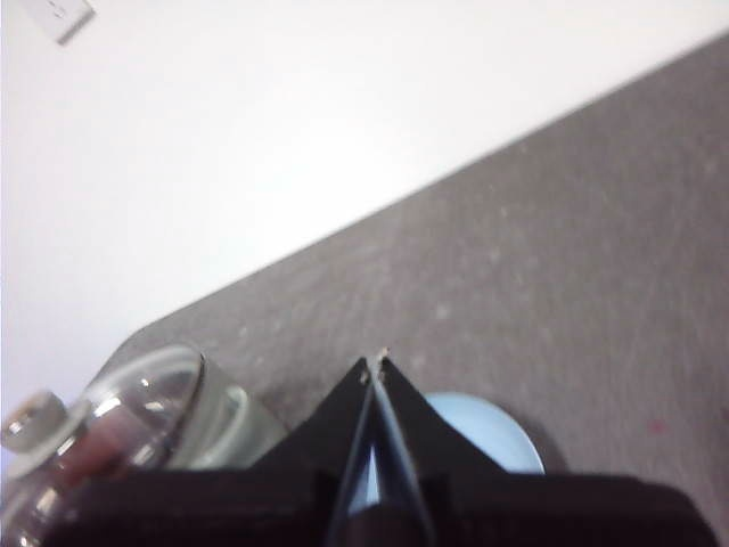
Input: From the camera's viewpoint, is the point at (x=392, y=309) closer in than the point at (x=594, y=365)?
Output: no
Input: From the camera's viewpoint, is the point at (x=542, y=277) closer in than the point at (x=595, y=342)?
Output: no
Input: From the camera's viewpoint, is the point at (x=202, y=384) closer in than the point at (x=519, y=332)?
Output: yes
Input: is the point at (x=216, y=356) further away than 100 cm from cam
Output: no
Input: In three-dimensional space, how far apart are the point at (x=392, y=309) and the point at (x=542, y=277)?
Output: about 17.8 cm
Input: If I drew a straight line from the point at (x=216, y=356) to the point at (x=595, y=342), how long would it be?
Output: about 55.1 cm
